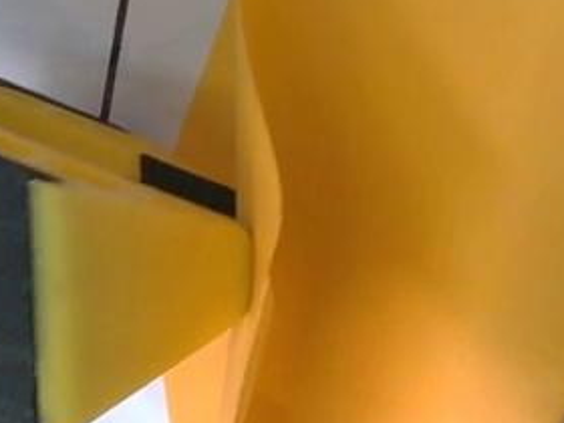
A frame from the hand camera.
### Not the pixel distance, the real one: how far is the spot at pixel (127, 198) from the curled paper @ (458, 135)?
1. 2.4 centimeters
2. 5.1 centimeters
2. 5.1 centimeters

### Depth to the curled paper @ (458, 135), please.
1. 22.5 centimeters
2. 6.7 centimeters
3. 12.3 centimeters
3. 12.3 centimeters

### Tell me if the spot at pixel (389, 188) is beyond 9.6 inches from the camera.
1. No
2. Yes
1. No

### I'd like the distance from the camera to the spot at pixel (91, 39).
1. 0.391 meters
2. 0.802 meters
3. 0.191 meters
3. 0.191 meters

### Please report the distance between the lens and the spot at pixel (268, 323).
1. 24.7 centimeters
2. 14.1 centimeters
2. 14.1 centimeters

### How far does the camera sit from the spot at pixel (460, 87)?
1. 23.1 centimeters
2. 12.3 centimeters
2. 12.3 centimeters

